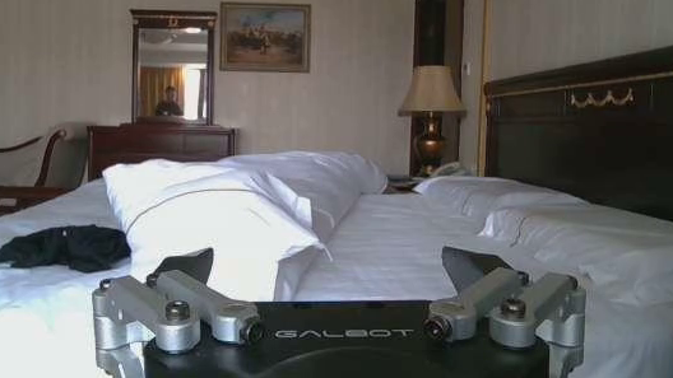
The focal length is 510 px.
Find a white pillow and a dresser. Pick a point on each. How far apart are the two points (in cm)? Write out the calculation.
White pillow: at (176, 209), depth ~ 101.0 cm
Dresser: at (128, 143), depth ~ 390.5 cm
Difference across the image ~ 110.2 cm
Depth difference = 390.5 - 101.0 = 289.5 cm
Total distance = sqrt(difference across the image**2 + depth difference**2) = sqrt(110.2**2 + 289.5**2) = 309.8 cm
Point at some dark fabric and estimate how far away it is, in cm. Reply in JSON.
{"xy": [79, 247], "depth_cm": 105.8}
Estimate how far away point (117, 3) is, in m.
4.305
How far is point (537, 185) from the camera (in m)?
2.267
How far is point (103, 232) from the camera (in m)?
1.186
